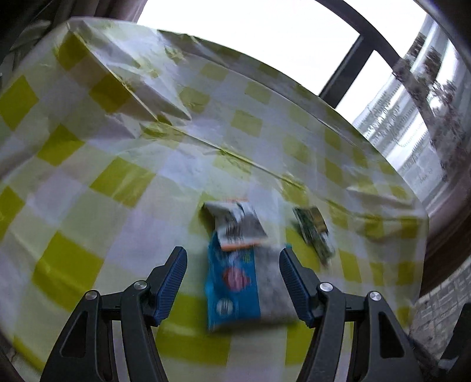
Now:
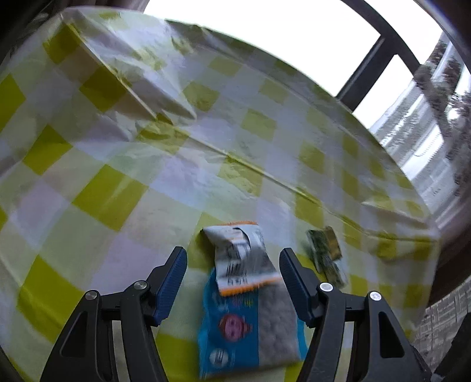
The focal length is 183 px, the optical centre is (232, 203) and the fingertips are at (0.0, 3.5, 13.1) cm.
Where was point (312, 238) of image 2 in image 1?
[298, 215]
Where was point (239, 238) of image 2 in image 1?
[234, 207]
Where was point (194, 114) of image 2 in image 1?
[189, 115]
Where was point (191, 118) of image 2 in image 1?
[187, 119]
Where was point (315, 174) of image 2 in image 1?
[299, 164]
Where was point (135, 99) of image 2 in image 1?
[138, 102]
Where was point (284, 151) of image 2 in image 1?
[270, 145]
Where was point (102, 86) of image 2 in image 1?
[108, 91]
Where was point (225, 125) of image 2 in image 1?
[217, 124]
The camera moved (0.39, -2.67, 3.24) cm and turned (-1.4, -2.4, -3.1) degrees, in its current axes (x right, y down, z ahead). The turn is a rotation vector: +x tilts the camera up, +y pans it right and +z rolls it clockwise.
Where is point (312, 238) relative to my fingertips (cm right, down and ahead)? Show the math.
Same point in image 1: (298, 215)
Lens distortion: too large to triangulate
Estimated depth ~ 19.9 cm
Right of the camera ~ 9.5 cm
Down from the camera ~ 4.2 cm
Offset = (right, down, depth) - fingertips = (9.5, 4.2, 19.9) - (0.0, 3.5, 13.1) = (9.5, 0.7, 6.8) cm
If I closed now, would that point be between the fingertips? no
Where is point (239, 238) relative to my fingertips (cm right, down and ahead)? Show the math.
Same point in image 1: (234, 207)
Lens distortion: small
Without the rotation = (234, 207) rotated by (1.4, 2.4, 3.1) degrees = (242, 203)
Disparity in y = 203 - 238 = -35 px
Pixels from centre = 203 - 203 = 0 px
Depth = (focal length * move down - pixels from centre * move ahead) / disparity = (183 * (-2.67) - 0 * 3.24) / (-35) = (-488.61 - 0) / (-35) = -488.61 / (-35) = 14.0 cm
Right of the camera = (x - centre x) * depth / focal length = (239 - 232) * 14.0 / 183 = 0.5 cm
Down from the camera = (y - centre y) * depth / focal length = (238 - 203) * 14.0 / 183 = 2.7 cm
Offset = (right, down, depth) - fingertips = (0.5, 2.7, 14.0) - (0.0, 3.5, 13.1) = (0.5, -0.8, 0.9) cm
If I closed now, would that point be between the fingertips? maybe
